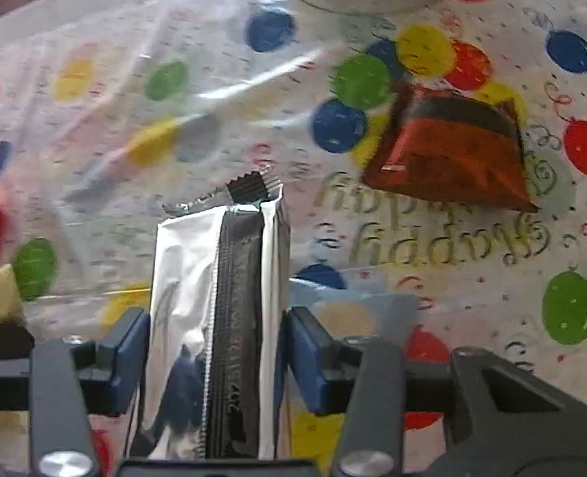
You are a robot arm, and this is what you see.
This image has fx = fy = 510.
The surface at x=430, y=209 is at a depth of 30.5 cm.
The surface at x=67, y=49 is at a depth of 46.5 cm.
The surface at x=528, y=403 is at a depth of 7.9 cm.
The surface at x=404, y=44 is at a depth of 36.9 cm.
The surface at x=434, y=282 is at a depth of 28.5 cm.
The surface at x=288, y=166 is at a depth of 34.1 cm.
